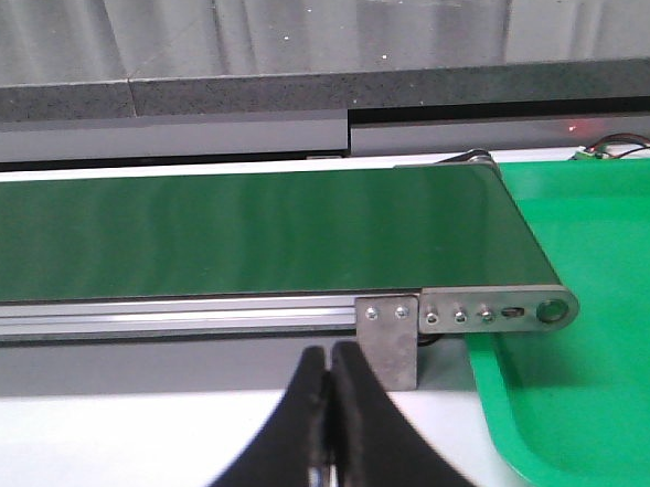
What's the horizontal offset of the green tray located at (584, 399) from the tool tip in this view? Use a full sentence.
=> The sideways correction needed to align the end effector with the green tray located at (584, 399) is 5.4 in right.
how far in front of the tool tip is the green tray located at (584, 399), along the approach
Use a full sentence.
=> Along the tool axis, the green tray located at (584, 399) sits beyond the tool tip by 6.1 in.
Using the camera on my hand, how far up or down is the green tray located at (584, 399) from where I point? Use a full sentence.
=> The vertical component of the green tray located at (584, 399)'s offset from the gripper axis, in the wrist image, is 4.7 in down.
